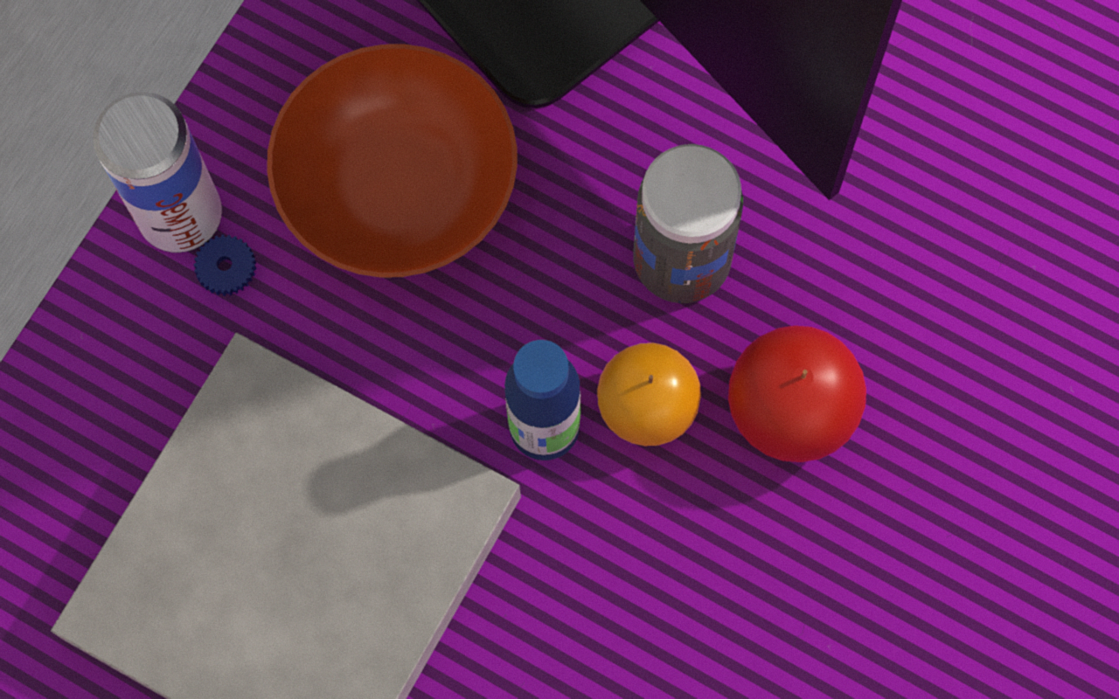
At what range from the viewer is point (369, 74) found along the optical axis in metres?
1.340

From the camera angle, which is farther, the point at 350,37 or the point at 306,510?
the point at 350,37

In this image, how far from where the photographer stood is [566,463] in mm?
1295

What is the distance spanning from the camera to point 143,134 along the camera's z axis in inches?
47.78

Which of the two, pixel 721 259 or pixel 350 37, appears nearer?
pixel 721 259

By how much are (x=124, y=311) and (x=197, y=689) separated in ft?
0.810

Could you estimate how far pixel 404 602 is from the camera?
123.7 cm

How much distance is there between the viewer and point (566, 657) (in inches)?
49.67

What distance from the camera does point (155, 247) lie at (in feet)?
4.384

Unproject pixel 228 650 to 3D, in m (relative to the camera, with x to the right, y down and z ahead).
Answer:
(-0.189, 0.172, 1.230)

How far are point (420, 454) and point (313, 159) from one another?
208 mm

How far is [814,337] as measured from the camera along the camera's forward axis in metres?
1.247

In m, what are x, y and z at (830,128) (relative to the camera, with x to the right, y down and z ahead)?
(0.147, -0.120, 1.174)

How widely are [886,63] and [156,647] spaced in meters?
0.579

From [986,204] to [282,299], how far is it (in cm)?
44.1

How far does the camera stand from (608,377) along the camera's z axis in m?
1.263

